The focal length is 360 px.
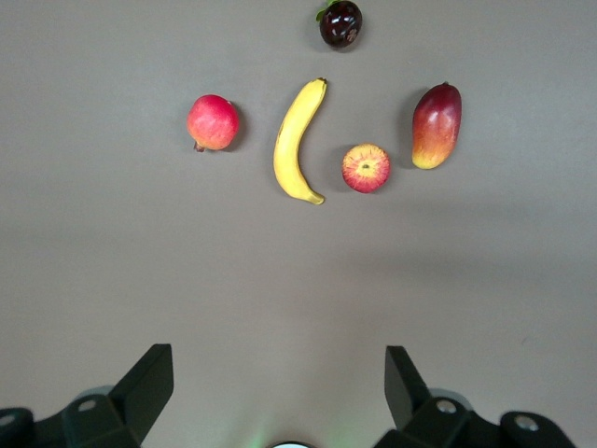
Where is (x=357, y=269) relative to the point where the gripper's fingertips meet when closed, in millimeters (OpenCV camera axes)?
(107, 8, 456)

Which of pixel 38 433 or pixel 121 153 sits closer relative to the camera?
pixel 38 433

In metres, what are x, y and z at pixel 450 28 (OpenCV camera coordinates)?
(0.222, -0.298, 0.534)

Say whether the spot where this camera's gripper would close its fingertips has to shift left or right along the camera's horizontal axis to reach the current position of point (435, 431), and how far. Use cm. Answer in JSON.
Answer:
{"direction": "right", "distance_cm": 4.5}

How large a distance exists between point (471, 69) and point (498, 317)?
41.0cm

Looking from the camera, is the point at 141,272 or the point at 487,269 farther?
the point at 141,272

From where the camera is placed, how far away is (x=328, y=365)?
66.2cm

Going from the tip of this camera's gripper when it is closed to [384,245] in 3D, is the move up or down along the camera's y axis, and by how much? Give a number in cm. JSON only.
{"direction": "up", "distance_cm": 3.4}

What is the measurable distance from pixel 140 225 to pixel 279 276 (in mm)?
261

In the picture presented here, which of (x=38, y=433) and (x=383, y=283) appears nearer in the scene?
(x=38, y=433)

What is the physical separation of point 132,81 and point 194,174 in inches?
6.95

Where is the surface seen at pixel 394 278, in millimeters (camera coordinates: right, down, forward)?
(159, 86, 619)

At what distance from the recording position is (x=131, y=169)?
0.614 meters

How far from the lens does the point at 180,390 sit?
0.696m

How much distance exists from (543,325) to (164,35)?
79.0cm

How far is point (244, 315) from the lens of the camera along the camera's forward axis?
654mm

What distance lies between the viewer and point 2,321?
2.275ft

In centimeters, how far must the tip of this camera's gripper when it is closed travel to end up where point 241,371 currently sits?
56.4

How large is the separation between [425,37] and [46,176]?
67.0cm

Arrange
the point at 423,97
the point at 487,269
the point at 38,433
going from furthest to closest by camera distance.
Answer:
the point at 487,269
the point at 423,97
the point at 38,433

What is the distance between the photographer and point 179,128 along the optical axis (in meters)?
0.594

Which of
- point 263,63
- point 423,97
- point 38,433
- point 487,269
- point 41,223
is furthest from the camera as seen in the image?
point 41,223

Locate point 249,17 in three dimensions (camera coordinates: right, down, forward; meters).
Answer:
(-0.080, -0.324, 0.552)

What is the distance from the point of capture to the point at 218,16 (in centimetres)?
55.5

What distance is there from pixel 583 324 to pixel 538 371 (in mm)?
111

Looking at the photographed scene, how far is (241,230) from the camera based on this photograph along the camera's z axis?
24.48 inches

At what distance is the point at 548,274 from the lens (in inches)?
23.49
